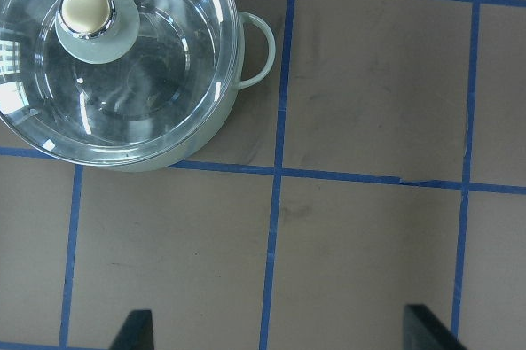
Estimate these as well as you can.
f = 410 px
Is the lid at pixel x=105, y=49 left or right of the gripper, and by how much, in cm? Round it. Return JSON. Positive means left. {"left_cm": 13}
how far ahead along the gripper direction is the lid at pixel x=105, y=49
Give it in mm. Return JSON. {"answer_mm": 191}
